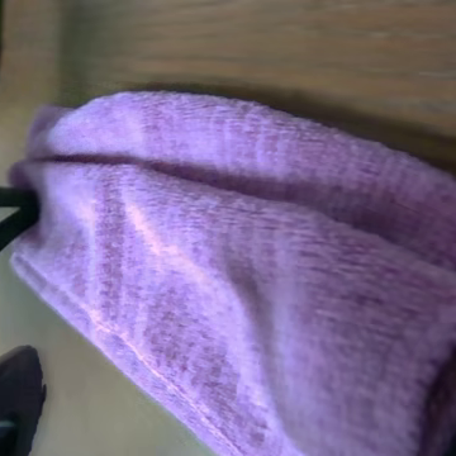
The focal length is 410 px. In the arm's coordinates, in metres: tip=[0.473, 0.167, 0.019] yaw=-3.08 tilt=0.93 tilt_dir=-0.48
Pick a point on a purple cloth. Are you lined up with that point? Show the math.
Purple cloth: pixel (265, 259)
Going straight down, the gripper lands at: (253, 364)
Gap right in the image ≈ 0.005 m
Gap up in the image ≈ 0.027 m
Image right, in the arm's axes = (cos(yaw), sin(yaw)) = (cos(-3.08), sin(-3.08)) = (-0.998, -0.062)
Image up, in the arm's axes = (-sin(yaw), cos(yaw)) = (0.062, -0.998)
Move = gap right * image right + gap up * image up = 0.005 * (-0.998, -0.062) + 0.027 * (0.062, -0.998) = (-0.003, -0.027) m
Target = tip + move = (0.473, 0.167) + (-0.003, -0.027) = (0.470, 0.140) m
Distance to move = sqrt((-0.003)^2 + (-0.027)^2) = 0.027 m
Lined up (within 0.02 m)? 0.027 >= 0.02, so no
